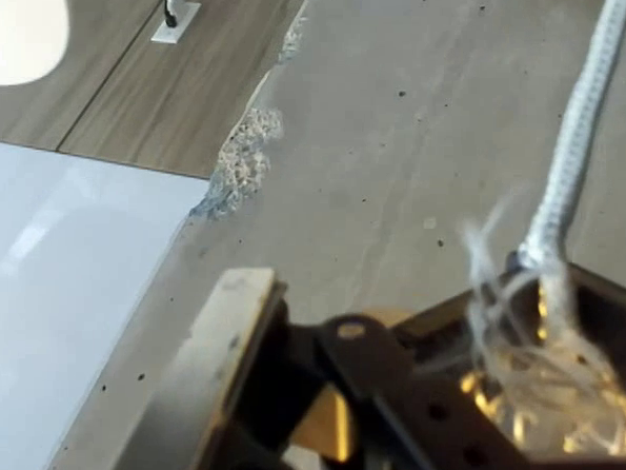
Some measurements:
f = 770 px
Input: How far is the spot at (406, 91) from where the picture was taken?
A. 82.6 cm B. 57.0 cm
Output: A
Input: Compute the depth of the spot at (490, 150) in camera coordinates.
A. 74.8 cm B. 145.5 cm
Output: A
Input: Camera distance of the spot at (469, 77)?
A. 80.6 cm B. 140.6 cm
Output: A
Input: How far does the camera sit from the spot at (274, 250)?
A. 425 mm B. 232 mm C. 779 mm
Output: C
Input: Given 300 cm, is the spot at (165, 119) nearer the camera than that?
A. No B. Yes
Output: B
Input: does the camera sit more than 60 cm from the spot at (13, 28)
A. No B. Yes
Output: B
